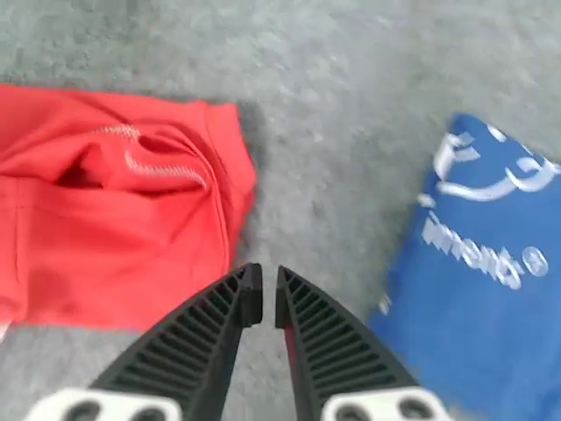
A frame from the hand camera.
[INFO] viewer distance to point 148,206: 21 centimetres
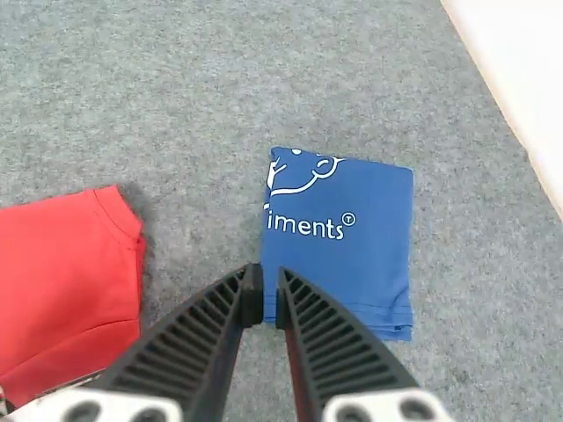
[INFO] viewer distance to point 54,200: 33 centimetres
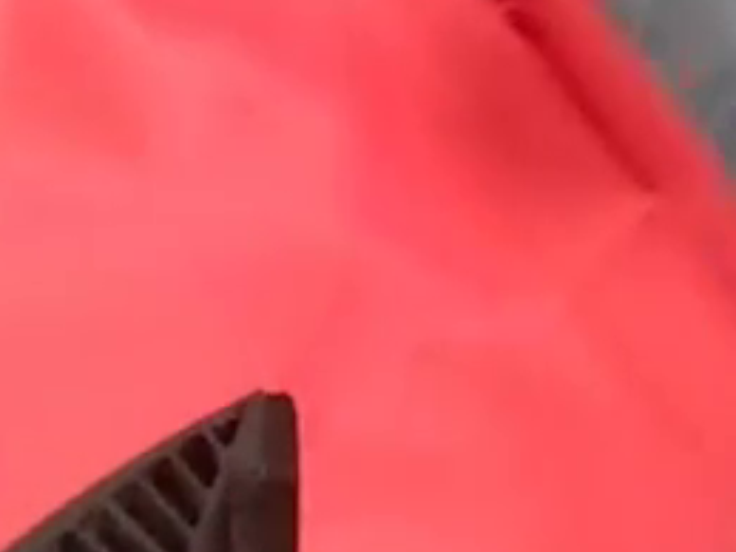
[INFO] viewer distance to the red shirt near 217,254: 21 centimetres
